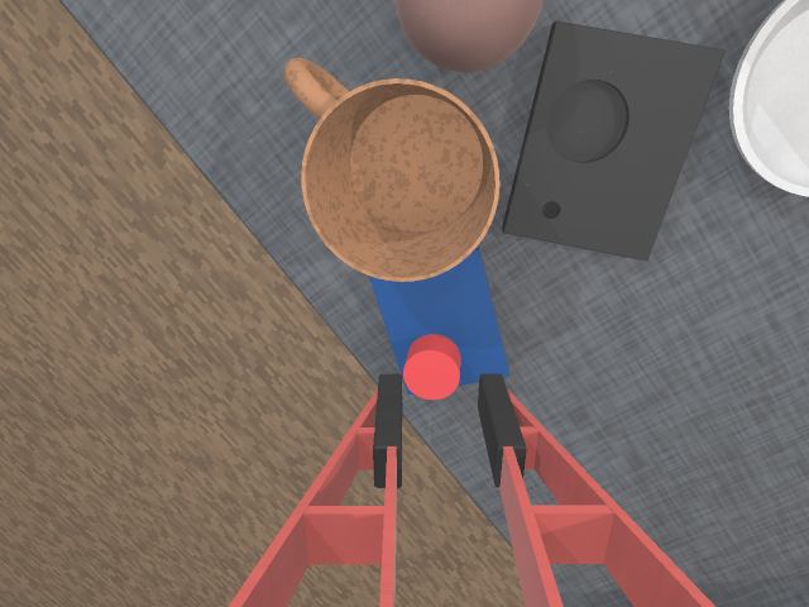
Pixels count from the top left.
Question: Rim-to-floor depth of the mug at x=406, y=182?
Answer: 0.059 meters

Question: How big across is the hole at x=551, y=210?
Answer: 0.008 meters

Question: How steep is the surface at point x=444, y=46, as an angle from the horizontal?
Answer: 50°

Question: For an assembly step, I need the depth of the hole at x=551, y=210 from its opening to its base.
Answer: 0.006 meters

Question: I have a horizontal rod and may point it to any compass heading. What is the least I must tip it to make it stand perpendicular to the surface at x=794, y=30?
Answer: 90°

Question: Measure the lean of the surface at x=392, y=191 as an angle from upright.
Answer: 90°

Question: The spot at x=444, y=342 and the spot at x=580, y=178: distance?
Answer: 0.100 meters

